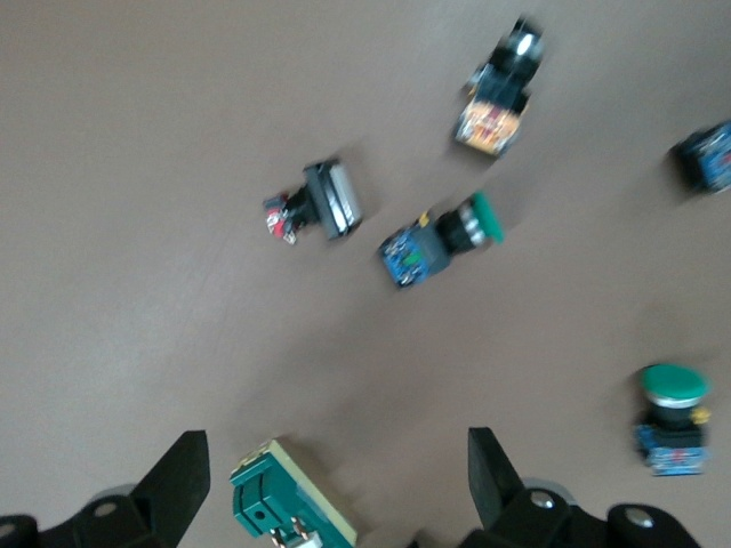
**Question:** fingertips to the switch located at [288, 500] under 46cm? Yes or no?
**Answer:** Yes.

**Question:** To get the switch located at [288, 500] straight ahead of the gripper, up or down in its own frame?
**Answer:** Down.

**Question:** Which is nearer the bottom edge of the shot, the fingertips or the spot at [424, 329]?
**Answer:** The fingertips.

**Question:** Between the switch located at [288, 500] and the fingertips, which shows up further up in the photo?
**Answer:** The fingertips.

